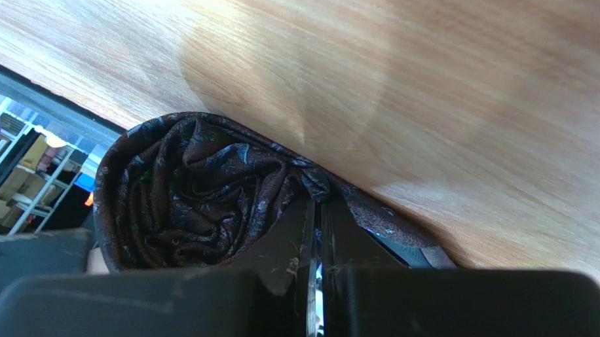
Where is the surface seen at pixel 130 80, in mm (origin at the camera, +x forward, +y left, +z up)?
(153, 61, 32)

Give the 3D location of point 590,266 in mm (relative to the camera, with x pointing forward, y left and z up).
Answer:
(98, -70, -24)

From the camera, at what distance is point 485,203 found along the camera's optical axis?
0.313ft

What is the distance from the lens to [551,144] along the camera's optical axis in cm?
6.1

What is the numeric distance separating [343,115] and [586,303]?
0.063 m

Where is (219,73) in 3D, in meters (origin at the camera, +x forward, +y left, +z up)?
(0.103, 0.019, 0.023)

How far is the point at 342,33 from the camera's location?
0.061 meters

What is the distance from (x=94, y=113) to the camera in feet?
0.940

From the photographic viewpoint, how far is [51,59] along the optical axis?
0.190 metres

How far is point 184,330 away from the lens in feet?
0.107

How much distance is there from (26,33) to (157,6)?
0.111 meters

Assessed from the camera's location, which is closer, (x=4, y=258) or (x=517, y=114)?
(x=517, y=114)

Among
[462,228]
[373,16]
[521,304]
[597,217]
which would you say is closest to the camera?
[521,304]

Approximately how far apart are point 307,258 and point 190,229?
2.46 inches

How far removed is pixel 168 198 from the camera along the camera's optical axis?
0.454 ft

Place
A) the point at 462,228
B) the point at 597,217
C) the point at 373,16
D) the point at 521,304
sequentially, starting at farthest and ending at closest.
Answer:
the point at 462,228
the point at 597,217
the point at 373,16
the point at 521,304

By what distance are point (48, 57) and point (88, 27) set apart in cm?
8.6

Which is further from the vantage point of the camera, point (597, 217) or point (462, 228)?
point (462, 228)

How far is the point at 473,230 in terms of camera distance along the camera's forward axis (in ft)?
0.387

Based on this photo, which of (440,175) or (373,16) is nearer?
(373,16)

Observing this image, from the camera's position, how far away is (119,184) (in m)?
0.130
